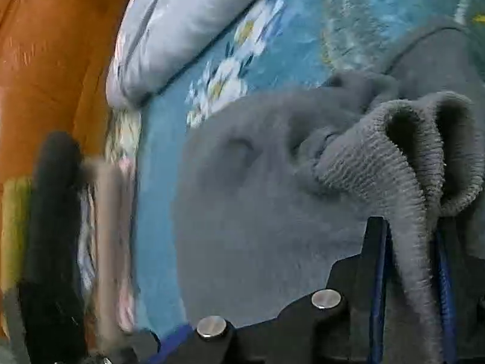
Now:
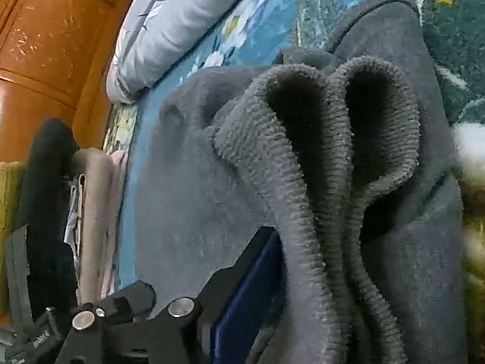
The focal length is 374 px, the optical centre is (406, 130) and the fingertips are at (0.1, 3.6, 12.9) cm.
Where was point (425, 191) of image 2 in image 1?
out of view
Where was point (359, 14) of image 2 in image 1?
[415, 40]
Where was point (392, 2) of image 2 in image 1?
[445, 29]
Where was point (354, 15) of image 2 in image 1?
[409, 40]
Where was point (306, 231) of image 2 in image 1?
[422, 248]
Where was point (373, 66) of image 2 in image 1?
[454, 100]
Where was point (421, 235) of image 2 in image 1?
out of view
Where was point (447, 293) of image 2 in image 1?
out of view
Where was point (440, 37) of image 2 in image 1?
[483, 56]
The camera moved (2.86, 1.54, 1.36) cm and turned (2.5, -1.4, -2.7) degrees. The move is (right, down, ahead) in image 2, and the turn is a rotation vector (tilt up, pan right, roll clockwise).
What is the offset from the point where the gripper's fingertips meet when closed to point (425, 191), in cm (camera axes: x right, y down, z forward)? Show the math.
Same point in image 1: out of view, so can't triangulate
Depth ≈ 12.3 cm
Right of the camera = (x - centre x) * depth / focal length = (425 - 406) * 12.3 / 374 = 0.6 cm
Down from the camera = (y - centre y) * depth / focal length = (191 - 130) * 12.3 / 374 = 2.0 cm
From the fingertips = (right, down, depth) - fingertips = (0.6, 2.0, 12.3) - (0.1, 3.6, 12.9) = (0.5, -1.6, -0.6) cm
Between the fingers? maybe
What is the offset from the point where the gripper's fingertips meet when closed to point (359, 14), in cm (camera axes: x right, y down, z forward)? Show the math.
Same point in image 1: (415, 40)
Lens distortion: small
Without the rotation = (415, 40) rotated by (-2.5, 1.4, 2.7) degrees = (428, 58)
Parallax in x = 428 - 359 = 69 px
Pixels from centre = 428 - 406 = 22 px
Depth = (focal length * move right - pixels from centre * move ahead) / parallax = (374 * 2.86 - 22 * 1.36) / 69 = (1069.64 - 29.92) / 69 = 1039.72 / 69 = 15.1 cm
Right of the camera ≈ -1.9 cm
Down from the camera ≈ -4.9 cm
From the fingertips = (right, down, depth) - fingertips = (-1.9, -4.9, 15.1) - (0.1, 3.6, 12.9) = (-2.0, -8.5, 2.2) cm
Between the fingers? no
